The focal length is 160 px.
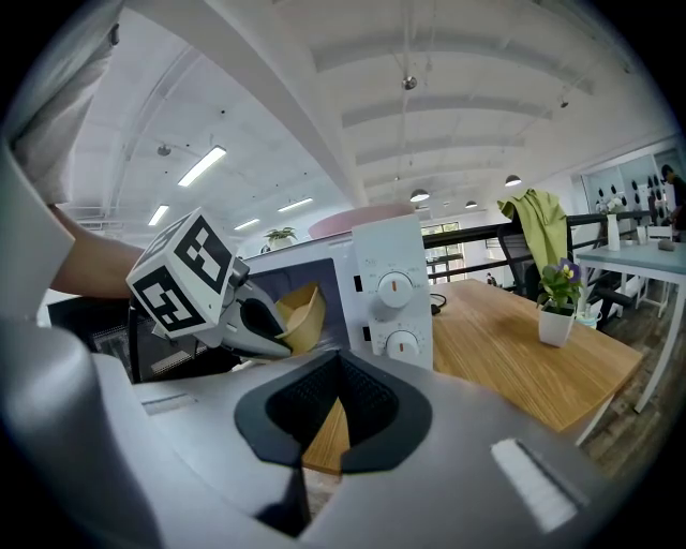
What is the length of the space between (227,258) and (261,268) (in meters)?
0.143

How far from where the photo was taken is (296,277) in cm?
54.4

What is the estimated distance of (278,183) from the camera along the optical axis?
4.073 meters

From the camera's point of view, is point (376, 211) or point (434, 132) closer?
point (376, 211)

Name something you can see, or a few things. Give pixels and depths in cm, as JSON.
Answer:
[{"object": "control knobs", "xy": [393, 286], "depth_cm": 16.6}]

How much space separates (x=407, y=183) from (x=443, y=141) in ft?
6.435

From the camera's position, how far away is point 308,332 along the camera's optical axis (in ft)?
0.693

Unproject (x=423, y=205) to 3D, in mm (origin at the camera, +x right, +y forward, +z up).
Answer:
(3221, 5641, 2587)

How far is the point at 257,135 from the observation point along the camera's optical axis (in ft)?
7.573

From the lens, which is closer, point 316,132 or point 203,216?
point 203,216

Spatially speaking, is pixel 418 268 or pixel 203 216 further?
pixel 418 268

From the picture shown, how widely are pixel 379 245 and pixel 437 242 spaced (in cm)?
80.8

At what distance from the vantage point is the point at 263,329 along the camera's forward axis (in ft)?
0.674

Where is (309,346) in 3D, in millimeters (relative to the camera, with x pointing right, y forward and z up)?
(-44, 211, -104)

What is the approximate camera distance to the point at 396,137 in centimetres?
293.9

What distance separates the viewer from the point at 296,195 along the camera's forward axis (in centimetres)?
489.3

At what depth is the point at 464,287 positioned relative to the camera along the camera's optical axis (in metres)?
0.610

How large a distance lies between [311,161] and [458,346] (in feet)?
14.216
